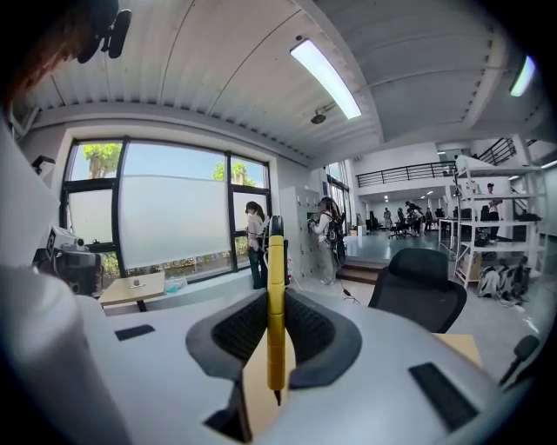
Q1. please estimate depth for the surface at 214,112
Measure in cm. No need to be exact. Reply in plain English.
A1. The camera sees the surface at 214,112 at a depth of 149cm.

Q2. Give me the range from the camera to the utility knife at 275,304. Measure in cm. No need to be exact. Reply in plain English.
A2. The depth of the utility knife at 275,304 is 10cm.

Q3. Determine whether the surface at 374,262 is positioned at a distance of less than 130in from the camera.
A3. yes

